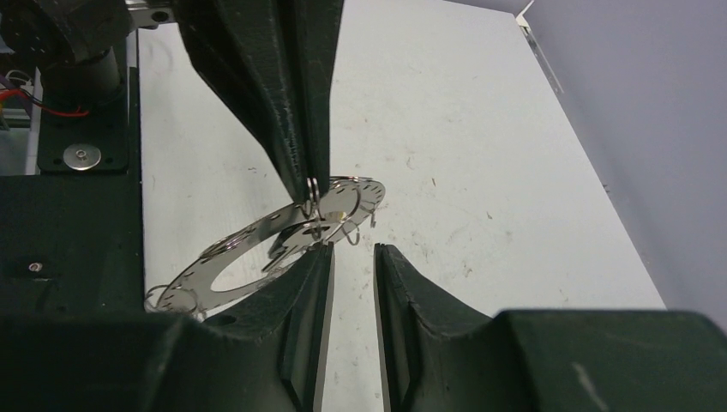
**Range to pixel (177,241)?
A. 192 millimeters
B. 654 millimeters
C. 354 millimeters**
C

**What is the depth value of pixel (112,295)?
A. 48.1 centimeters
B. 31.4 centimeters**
B

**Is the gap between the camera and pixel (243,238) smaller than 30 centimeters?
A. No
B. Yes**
B

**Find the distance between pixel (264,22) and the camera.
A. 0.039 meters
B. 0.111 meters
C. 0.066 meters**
B

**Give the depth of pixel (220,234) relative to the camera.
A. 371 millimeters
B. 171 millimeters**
A

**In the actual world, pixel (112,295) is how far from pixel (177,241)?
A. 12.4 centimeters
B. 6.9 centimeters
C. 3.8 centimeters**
B

